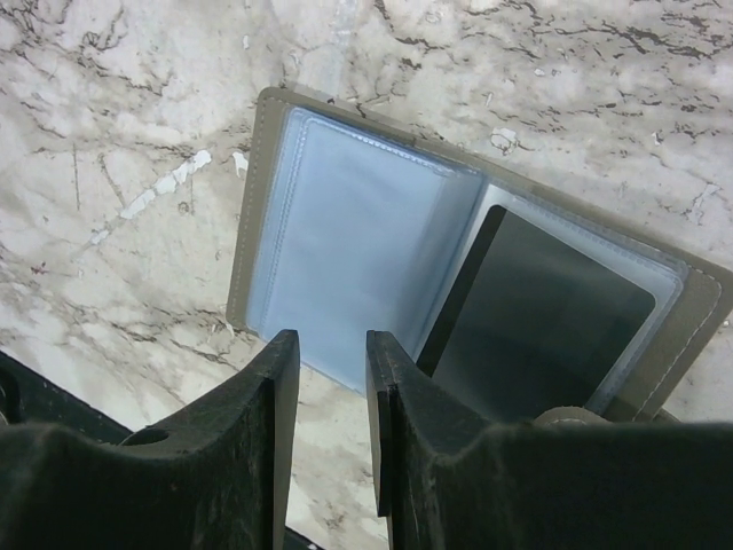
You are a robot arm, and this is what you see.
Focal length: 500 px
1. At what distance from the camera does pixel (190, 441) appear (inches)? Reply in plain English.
Pixel (190, 441) has a depth from the camera of 3 inches.
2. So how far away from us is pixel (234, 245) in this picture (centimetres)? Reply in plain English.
From the viewpoint of this photo, pixel (234, 245) is 21 centimetres away.
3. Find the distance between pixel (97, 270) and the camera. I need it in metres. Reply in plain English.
Pixel (97, 270) appears at a camera distance of 0.25 metres.
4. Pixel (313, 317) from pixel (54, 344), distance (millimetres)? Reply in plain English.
The segment joining pixel (313, 317) and pixel (54, 344) has a length of 188 millimetres.
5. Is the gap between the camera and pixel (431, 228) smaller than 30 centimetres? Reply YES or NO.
YES
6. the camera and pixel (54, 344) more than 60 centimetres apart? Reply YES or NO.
NO
